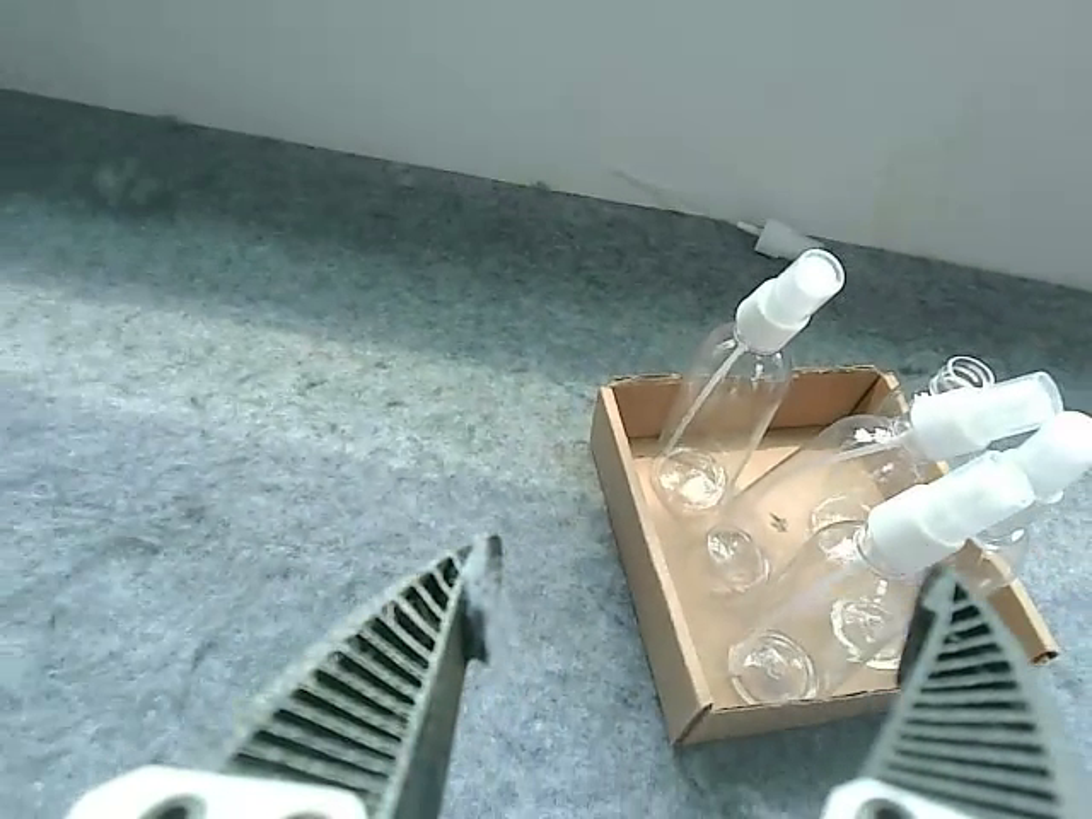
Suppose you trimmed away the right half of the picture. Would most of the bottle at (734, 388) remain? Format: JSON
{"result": "no"}
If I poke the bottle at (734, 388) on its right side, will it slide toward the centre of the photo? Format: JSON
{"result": "yes"}
